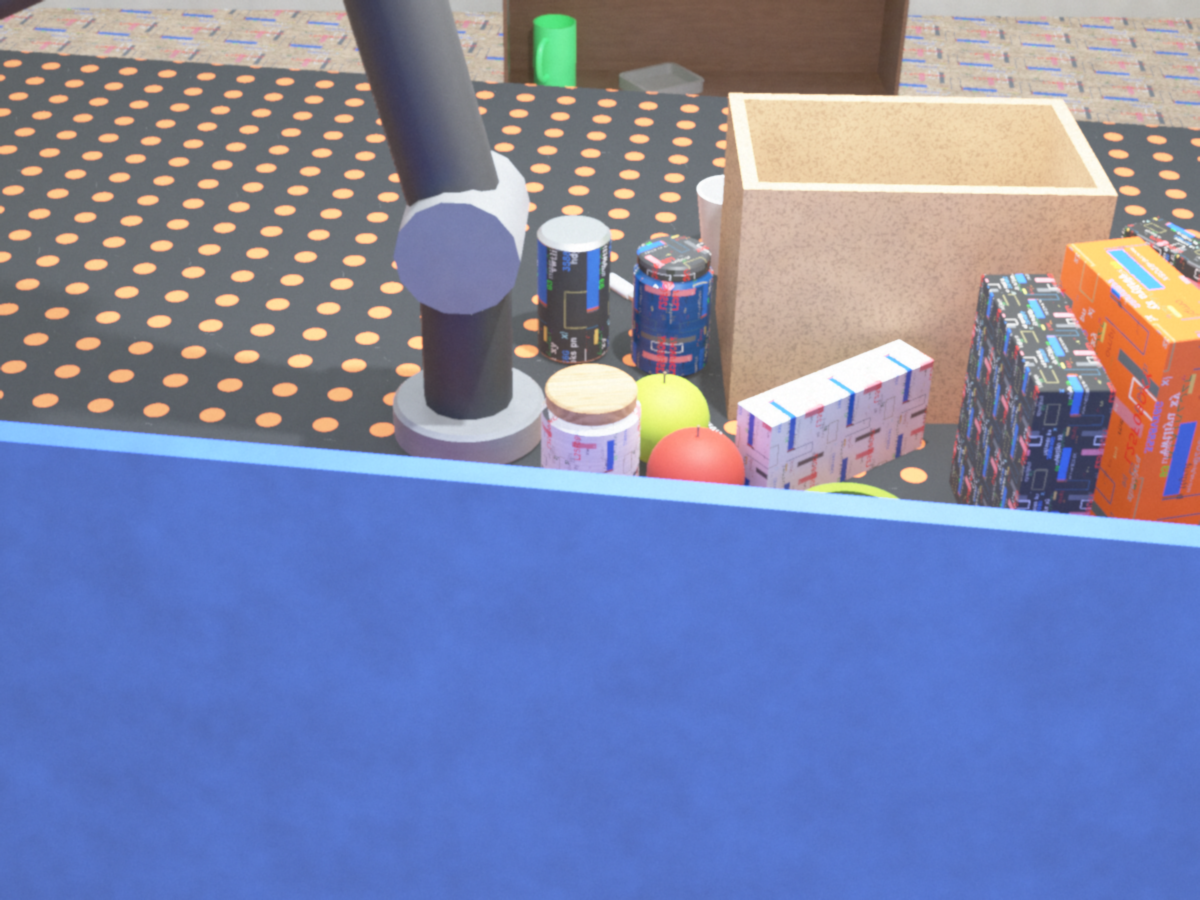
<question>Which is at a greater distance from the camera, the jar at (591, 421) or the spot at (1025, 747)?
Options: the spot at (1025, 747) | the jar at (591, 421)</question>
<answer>the jar at (591, 421)</answer>
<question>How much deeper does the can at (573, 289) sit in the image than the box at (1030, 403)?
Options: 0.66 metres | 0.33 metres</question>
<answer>0.33 metres</answer>
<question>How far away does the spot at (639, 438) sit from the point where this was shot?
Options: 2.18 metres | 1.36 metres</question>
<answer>1.36 metres</answer>
